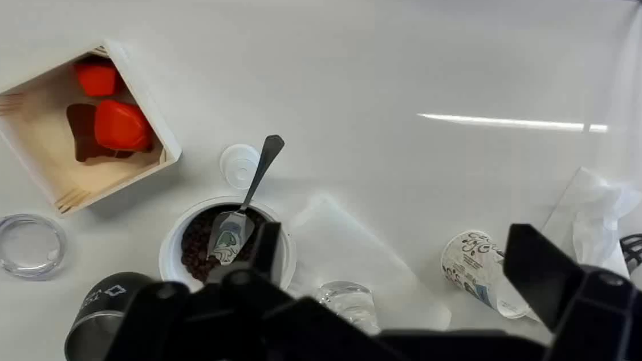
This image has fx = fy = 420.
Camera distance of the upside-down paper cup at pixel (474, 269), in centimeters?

Roughly 55.8 centimeters

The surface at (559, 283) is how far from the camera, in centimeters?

Roughly 12.8 centimeters

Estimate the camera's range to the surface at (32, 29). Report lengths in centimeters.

Roughly 43.4 centimeters

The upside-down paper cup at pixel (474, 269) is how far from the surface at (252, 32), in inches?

Roughly 16.1 inches

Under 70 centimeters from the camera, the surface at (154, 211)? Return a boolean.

True

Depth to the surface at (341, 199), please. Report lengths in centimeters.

Roughly 55.0 centimeters

